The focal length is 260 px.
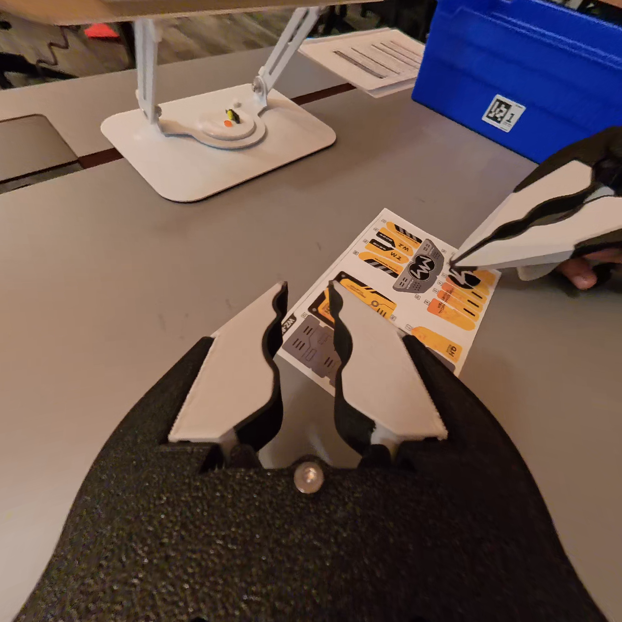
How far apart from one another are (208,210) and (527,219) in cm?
25.6

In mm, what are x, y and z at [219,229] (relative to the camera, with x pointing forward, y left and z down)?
(233, 81, -72)

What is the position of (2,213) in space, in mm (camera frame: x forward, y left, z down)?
(211, 250, -79)

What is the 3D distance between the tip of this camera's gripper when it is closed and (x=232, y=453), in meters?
0.106

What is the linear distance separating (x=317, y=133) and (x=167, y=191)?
0.639ft

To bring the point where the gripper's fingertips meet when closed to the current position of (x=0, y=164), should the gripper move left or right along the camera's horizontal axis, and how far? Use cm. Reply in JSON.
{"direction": "left", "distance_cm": 28.3}

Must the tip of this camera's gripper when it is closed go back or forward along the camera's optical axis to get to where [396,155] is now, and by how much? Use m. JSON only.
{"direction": "forward", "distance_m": 0.175}

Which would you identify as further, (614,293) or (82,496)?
(614,293)

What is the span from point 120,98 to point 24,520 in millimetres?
413

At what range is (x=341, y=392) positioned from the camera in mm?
75

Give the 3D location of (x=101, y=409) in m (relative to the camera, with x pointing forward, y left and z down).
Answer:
(0.153, 0.123, 0.058)

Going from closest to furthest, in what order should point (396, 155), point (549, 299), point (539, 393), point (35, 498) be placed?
point (35, 498) < point (539, 393) < point (549, 299) < point (396, 155)

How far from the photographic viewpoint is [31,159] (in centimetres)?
24.6

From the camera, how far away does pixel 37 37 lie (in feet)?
5.926

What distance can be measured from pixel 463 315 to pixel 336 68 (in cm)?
46.7

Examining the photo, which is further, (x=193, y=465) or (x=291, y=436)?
(x=291, y=436)

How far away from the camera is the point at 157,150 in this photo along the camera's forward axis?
0.883 feet

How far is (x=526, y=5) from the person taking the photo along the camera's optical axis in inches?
15.71

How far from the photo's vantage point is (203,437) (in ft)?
0.206

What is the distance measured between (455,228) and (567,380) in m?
0.164

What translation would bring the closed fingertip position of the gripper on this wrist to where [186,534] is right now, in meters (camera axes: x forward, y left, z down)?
(-0.108, 0.021, 0.052)

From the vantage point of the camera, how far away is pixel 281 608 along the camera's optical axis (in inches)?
1.47

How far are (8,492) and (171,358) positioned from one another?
94mm

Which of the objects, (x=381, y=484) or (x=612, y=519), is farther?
(x=612, y=519)

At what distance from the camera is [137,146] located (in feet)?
0.877

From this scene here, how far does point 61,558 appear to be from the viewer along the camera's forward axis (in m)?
0.044

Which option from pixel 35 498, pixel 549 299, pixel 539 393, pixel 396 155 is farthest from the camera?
pixel 396 155
